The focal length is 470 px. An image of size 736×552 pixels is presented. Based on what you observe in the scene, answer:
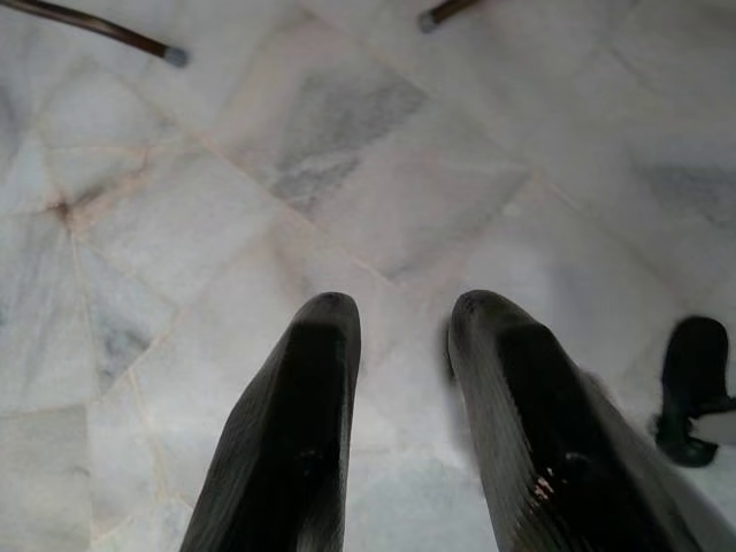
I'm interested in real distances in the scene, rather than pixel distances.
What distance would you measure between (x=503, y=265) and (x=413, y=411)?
24.4 cm

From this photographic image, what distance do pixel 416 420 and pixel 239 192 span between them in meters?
0.43

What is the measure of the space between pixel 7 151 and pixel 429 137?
0.72m

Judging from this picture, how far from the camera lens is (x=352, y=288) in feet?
2.25

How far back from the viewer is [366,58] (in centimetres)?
69.2

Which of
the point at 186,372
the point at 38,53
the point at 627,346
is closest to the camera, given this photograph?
the point at 627,346

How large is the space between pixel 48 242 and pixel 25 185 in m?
0.11

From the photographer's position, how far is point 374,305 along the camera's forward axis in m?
0.68

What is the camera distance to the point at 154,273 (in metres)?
0.73

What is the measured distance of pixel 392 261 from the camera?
0.68 metres

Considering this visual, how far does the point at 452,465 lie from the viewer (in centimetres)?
66.1

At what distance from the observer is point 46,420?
753 mm

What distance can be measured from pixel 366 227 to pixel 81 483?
2.011 ft

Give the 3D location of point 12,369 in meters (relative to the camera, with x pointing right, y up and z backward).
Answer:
(-0.593, -0.155, -0.763)

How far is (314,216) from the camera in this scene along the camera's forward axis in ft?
2.28

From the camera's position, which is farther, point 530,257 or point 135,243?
point 135,243

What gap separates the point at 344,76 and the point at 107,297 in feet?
1.66

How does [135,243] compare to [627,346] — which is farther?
[135,243]

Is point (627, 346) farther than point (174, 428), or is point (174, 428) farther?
point (174, 428)

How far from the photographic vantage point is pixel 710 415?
59.0 centimetres

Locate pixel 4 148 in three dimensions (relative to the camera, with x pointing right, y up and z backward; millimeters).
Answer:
(-633, 218, -796)

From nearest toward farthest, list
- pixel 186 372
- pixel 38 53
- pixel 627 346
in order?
pixel 627 346 < pixel 186 372 < pixel 38 53

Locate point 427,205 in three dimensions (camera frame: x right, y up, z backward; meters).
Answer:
(0.079, 0.101, -0.673)
